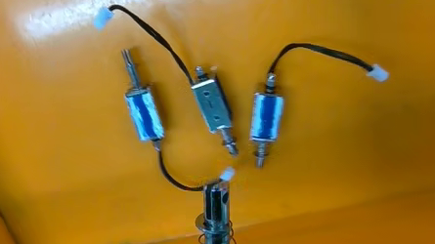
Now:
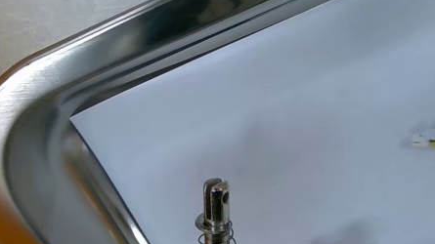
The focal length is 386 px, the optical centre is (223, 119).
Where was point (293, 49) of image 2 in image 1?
out of view
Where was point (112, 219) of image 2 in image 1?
out of view
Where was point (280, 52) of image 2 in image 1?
out of view
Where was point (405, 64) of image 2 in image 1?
out of view
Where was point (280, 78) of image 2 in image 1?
out of view
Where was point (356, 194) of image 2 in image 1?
out of view
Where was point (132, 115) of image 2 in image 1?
out of view
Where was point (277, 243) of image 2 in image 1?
out of view
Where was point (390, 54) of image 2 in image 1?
out of view
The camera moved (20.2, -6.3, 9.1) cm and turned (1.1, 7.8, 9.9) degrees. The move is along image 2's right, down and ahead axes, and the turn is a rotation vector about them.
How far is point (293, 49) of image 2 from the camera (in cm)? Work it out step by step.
In image 1: out of view, so can't triangulate
Depth by eye ≈ 13.5 cm
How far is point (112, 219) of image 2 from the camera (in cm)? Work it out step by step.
In image 1: out of view, so can't triangulate
Depth by eye ≈ 14.5 cm
